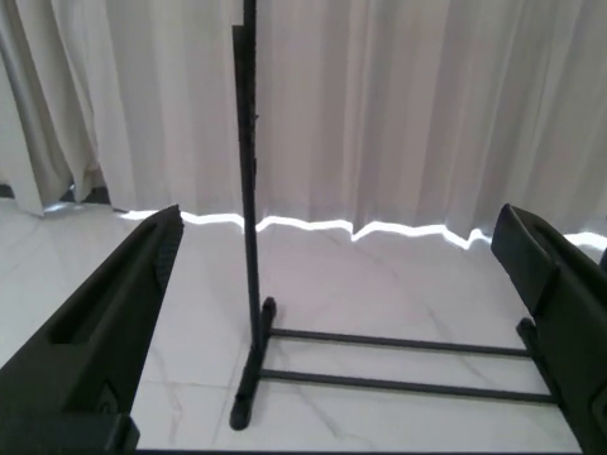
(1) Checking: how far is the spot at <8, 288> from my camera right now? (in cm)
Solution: 117.4 cm
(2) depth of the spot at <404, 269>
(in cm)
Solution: 135.5 cm
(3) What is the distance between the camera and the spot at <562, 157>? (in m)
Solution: 1.409 m
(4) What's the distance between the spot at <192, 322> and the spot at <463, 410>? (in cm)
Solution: 68.6 cm
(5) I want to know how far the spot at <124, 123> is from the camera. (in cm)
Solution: 145.2 cm
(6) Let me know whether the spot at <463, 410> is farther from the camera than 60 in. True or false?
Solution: false
